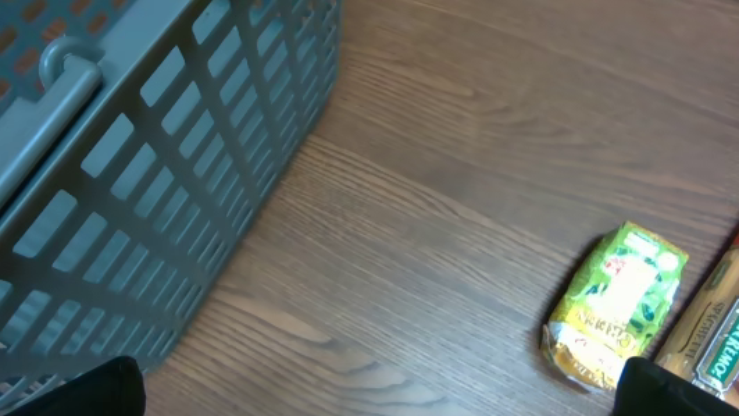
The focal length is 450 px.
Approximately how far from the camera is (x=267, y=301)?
38.3 cm

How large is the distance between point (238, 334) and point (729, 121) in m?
0.518

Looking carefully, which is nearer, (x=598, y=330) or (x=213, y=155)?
(x=213, y=155)

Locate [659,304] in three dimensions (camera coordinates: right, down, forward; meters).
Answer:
(0.227, 0.075, 0.346)

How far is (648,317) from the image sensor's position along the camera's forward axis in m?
0.343

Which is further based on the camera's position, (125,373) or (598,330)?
(598,330)

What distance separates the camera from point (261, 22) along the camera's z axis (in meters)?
0.234

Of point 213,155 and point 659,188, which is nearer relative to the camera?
point 213,155

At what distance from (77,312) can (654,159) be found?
0.482m

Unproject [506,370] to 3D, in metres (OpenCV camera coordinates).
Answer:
(0.111, 0.132, 0.361)

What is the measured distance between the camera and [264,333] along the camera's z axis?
0.373 m

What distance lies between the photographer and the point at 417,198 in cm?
41.9

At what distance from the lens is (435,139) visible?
0.444m

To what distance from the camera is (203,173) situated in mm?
254

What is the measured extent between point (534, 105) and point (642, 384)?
42.0 cm

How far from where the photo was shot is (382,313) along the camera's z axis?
1.243ft

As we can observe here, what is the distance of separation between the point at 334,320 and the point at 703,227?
34.7cm

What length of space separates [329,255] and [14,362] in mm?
245

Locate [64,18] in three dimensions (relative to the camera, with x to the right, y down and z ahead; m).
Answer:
(-0.240, -0.149, 0.358)

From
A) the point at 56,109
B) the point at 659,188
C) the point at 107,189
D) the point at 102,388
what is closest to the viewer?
the point at 102,388

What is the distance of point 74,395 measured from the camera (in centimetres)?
7.5

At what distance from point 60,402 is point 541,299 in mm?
371

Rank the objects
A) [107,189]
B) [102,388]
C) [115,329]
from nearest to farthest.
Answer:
[102,388]
[107,189]
[115,329]
